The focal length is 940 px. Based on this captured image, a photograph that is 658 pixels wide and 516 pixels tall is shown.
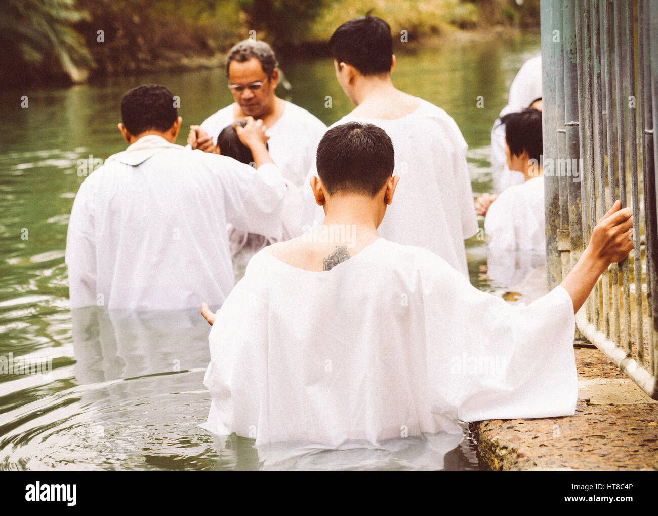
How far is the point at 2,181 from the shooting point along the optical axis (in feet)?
37.0

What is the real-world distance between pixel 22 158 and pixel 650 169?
37.8 ft

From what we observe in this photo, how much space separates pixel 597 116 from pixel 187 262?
108 inches

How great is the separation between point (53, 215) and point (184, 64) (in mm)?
24195

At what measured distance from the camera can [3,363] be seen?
17.0 feet

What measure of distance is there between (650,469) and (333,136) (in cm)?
154

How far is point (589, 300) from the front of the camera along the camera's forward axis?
4.02 m

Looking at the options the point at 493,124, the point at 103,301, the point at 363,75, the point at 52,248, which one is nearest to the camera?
the point at 363,75

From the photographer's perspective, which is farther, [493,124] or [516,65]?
[516,65]

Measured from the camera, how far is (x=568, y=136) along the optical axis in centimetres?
390

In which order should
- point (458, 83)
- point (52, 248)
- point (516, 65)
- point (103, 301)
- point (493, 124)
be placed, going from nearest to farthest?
point (103, 301) < point (52, 248) < point (493, 124) < point (458, 83) < point (516, 65)

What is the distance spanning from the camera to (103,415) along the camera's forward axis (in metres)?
4.14

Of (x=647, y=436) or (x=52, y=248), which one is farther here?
(x=52, y=248)

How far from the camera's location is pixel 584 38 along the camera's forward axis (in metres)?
3.62

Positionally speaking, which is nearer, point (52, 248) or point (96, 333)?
point (96, 333)

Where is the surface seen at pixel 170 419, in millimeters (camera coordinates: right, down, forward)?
(-678, 691, 4020)

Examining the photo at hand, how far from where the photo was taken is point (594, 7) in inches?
138

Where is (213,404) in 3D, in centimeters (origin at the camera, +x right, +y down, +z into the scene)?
(-45, 57, 365)

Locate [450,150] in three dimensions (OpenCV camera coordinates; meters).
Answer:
(0.63, -0.56, 4.88)

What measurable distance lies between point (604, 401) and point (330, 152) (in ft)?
4.62

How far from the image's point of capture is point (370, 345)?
335 centimetres

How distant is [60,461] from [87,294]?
2.16 m
